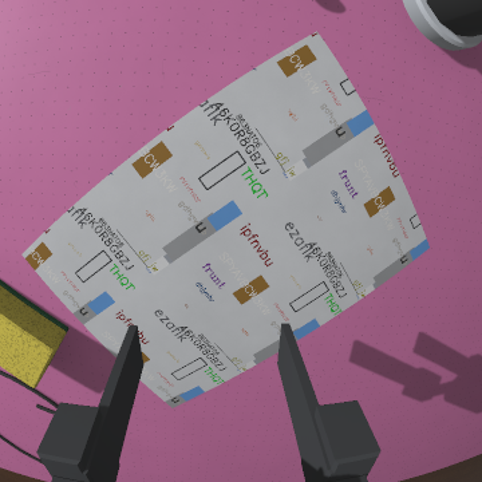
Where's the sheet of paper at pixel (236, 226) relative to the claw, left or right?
right
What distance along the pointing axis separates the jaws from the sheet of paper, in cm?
11.4 cm
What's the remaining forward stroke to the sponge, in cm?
7.1 cm
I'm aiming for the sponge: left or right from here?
left
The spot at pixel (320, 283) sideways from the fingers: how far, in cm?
right 9.1 cm
